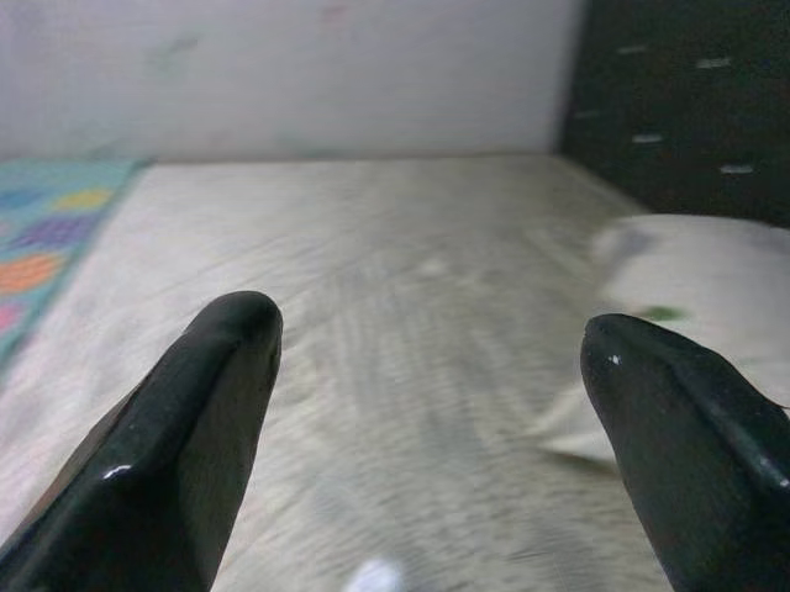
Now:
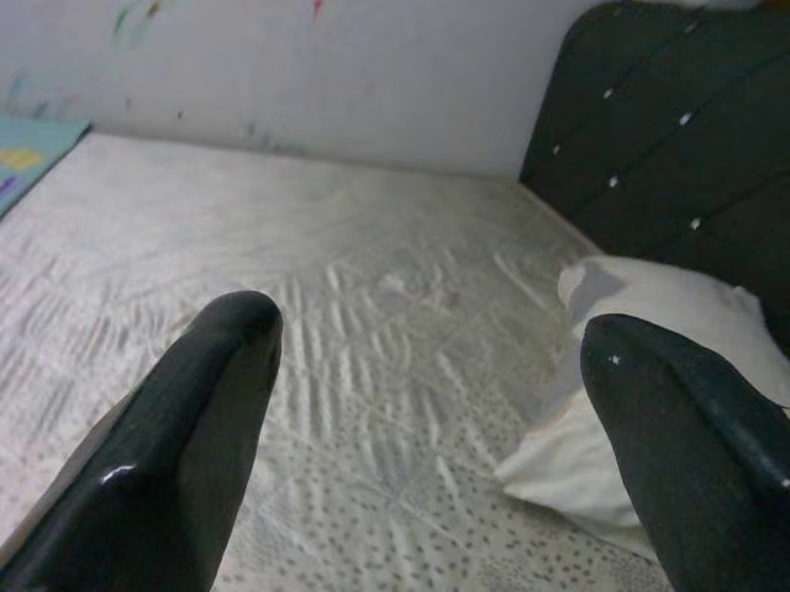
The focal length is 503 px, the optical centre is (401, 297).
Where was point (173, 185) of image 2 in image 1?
[221, 203]
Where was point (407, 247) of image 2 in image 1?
[442, 231]
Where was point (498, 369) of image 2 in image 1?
[535, 337]
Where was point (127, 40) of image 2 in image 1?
[166, 76]
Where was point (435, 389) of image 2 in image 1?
[473, 361]
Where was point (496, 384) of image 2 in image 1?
[534, 351]
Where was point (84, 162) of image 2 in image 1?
[143, 193]
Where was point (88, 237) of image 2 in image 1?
[153, 260]
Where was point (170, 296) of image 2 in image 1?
hidden
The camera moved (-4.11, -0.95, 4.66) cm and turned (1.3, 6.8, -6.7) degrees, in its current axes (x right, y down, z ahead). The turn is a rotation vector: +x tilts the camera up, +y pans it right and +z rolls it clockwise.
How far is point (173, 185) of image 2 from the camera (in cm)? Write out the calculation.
Match in image 1: (221, 203)
Lens distortion: small
Corrected for the turn = (221, 203) rotated by (-1.3, -6.8, 6.7) degrees = (164, 185)
Parallax in x = 164 - 173 = -9 px, too small to triangulate
Estimated depth ≈ 109.1 cm
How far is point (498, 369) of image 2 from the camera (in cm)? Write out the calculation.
Match in image 1: (535, 337)
Lens distortion: small
Corrected for the turn = (535, 337) rotated by (-1.3, -6.8, 6.7) degrees = (467, 359)
Parallax in x = 467 - 498 = -31 px
Pixels from centre = 467 - 401 = 66 px
Depth = (focal length · move right - pixels from centre · move ahead) / parallax = (503 · (-4.11) - 66 · 4.66) / (-31) = (-2067.33 - 307.56) / (-31) = -2374.89 / (-31) = 76.6 cm
